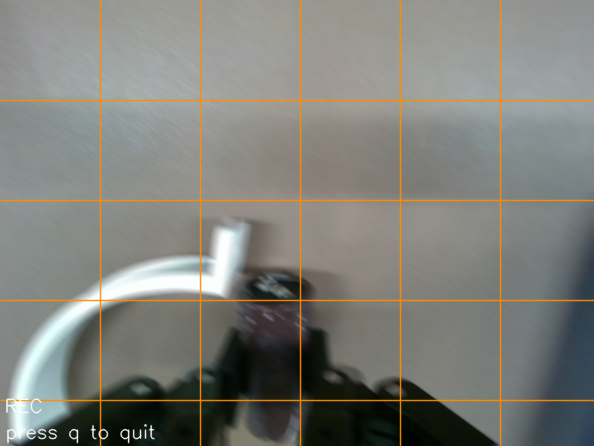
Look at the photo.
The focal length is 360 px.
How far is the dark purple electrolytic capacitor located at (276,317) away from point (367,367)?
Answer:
67 mm
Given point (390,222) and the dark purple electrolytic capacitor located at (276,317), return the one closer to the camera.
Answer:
The dark purple electrolytic capacitor located at (276,317)
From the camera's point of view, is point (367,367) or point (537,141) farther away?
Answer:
Point (367,367)
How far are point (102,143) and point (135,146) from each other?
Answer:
14 mm
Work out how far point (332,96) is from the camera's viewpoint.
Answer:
140 mm
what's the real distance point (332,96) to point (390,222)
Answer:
56 mm
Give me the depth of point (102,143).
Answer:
147 mm
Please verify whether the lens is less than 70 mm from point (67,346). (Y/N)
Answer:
N
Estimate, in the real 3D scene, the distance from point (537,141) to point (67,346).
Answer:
217 mm
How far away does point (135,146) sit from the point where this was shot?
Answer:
147 mm
